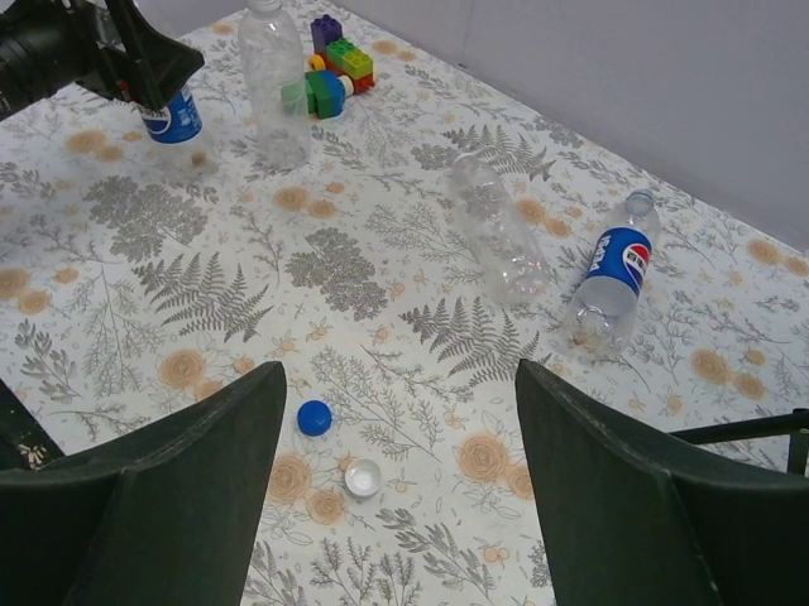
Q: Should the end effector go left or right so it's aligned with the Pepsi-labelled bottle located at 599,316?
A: right
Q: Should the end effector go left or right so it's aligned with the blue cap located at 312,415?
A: left
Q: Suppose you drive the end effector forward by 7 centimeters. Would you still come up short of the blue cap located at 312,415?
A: yes
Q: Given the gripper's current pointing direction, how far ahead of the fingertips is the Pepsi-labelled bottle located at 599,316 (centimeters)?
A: 24.1 centimeters
